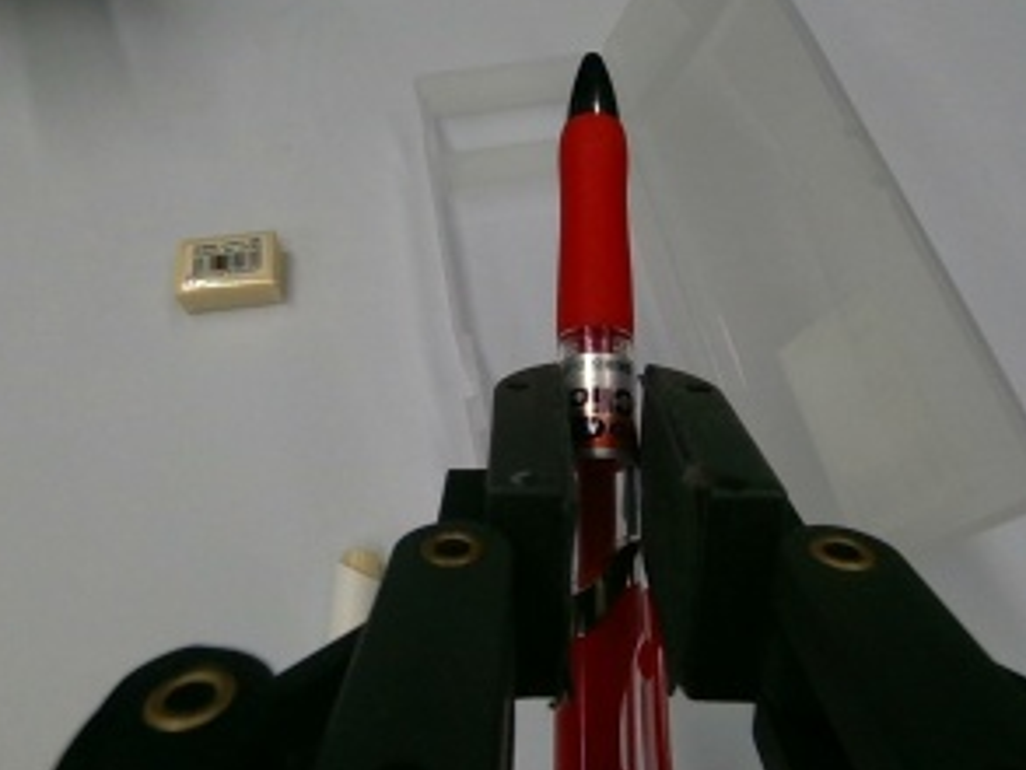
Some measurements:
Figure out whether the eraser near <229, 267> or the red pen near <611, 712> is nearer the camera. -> The red pen
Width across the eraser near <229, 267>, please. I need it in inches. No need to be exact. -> Approximately 1 inch
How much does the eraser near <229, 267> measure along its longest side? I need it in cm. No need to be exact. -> Approximately 3 centimeters
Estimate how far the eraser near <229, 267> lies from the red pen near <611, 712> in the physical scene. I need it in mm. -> Approximately 209 millimeters
